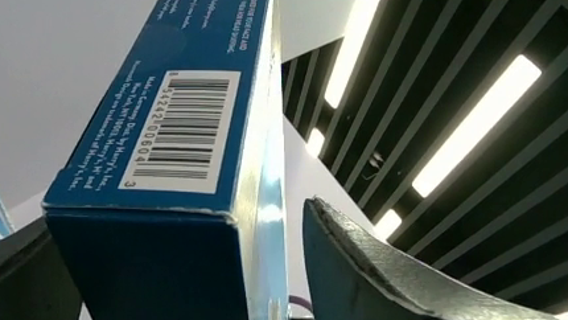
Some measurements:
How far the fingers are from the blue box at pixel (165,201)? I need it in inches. Roughly 2.4 inches.
